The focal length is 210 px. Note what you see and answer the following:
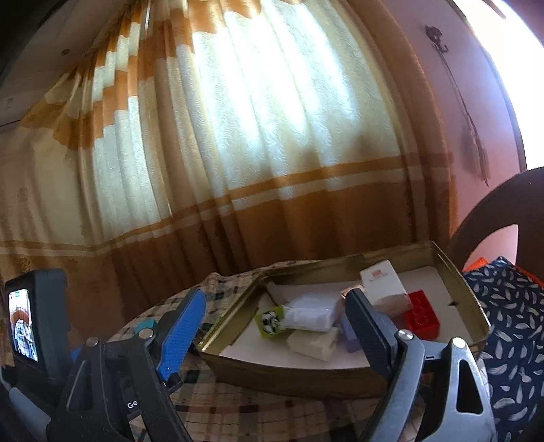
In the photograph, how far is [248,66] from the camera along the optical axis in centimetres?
48.9

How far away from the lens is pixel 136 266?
100.9cm

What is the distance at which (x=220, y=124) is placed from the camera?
0.578m

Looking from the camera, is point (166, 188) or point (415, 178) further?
point (166, 188)

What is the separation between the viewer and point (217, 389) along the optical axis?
18.7 cm

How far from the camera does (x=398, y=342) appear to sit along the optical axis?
0.215 feet

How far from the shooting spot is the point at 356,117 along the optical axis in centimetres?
50.6

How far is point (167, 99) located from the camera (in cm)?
60.3

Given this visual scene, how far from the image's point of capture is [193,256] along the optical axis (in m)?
0.750

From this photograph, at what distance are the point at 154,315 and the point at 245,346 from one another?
0.255 m

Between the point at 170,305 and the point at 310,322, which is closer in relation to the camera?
the point at 310,322

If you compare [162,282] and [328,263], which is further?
[162,282]

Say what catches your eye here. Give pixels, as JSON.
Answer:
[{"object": "tray", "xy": [456, 272]}, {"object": "feather-print cushion", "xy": [510, 326]}]

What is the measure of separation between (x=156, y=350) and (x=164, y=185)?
0.820 meters

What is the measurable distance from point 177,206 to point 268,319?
0.609 m

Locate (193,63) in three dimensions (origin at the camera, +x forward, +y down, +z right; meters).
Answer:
(0.537, -0.638, -0.299)

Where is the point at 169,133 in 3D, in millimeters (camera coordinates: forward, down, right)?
(633, -373, -385)

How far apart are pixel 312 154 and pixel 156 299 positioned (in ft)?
3.624
